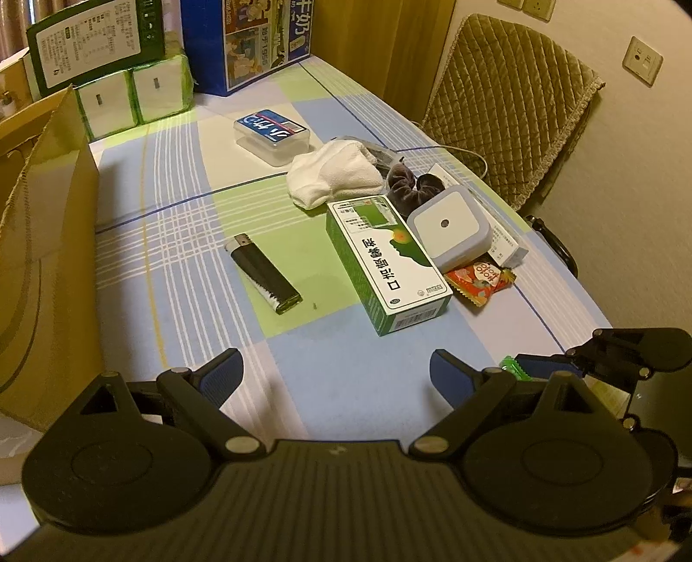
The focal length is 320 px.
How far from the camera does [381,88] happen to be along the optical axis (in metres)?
0.824

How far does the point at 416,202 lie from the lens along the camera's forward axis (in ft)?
0.943

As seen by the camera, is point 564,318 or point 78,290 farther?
point 564,318

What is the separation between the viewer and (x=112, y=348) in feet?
0.645

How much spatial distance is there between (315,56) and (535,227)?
1.964ft

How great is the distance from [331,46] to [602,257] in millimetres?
860

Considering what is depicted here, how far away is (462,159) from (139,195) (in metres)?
0.815

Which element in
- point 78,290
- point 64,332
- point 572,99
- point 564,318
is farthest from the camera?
point 572,99

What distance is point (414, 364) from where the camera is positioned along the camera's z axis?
21.9 centimetres

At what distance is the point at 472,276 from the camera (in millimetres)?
251

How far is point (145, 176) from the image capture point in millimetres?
315

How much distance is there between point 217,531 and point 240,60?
1.857ft

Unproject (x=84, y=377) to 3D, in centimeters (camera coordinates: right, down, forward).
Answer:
(-15.7, 6.4, 14.8)

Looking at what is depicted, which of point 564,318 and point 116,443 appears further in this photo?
point 564,318

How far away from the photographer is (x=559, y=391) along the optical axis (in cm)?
7.0

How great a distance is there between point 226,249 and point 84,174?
189 mm

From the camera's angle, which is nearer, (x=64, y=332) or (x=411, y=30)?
(x=64, y=332)

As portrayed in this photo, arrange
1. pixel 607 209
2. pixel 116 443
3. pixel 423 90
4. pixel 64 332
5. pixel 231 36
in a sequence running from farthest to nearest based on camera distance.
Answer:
pixel 423 90 → pixel 607 209 → pixel 231 36 → pixel 64 332 → pixel 116 443

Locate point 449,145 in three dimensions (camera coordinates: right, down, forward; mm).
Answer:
(325, -375, 847)

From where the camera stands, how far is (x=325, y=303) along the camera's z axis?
0.243 meters

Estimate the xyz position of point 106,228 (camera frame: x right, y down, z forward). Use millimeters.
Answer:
(-235, -46, 266)

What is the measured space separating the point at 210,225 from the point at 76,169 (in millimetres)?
155

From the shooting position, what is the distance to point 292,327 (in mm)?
228
